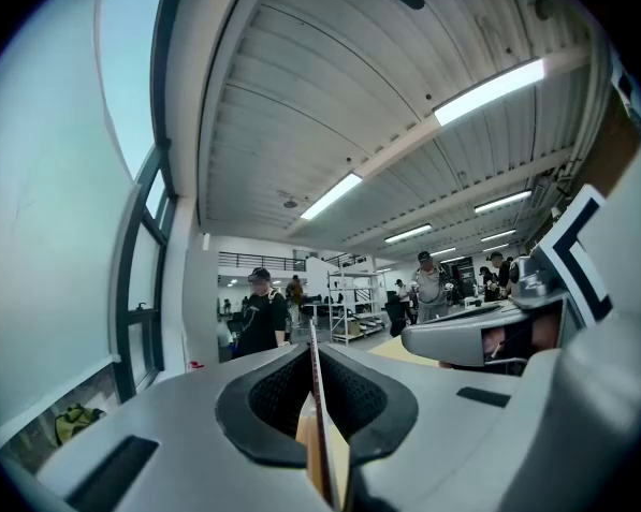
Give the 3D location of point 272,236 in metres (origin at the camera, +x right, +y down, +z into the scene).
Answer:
(-1.086, -0.444, 3.558)

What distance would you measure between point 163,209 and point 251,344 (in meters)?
1.915

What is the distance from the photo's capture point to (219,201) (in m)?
2.384

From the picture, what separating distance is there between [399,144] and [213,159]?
215.5 centimetres

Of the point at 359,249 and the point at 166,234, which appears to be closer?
the point at 166,234

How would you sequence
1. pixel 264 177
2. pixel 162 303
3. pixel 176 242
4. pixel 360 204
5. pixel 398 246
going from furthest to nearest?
pixel 398 246 → pixel 360 204 → pixel 264 177 → pixel 176 242 → pixel 162 303

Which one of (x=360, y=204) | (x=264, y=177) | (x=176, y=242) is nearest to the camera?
(x=176, y=242)

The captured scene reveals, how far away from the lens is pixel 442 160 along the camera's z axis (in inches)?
71.08

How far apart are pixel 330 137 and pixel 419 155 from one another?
1184 millimetres

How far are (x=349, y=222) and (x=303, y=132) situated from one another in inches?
91.76

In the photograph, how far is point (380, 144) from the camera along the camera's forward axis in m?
1.647

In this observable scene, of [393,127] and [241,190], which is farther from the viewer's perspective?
[241,190]

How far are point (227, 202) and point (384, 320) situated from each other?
198.33 inches

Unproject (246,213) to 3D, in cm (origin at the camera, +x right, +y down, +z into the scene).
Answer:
(-138.7, -82.7, 285.3)

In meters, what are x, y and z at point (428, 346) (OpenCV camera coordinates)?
(0.085, 0.068, 0.103)

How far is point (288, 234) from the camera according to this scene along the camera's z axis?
3.686 m

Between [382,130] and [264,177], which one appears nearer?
[382,130]

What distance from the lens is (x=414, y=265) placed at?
15.348ft

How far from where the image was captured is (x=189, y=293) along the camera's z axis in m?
1.508

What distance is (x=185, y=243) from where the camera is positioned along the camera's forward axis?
1605 millimetres

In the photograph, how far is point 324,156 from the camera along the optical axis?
1.807m

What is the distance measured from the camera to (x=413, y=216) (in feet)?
10.463

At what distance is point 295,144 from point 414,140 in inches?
49.71
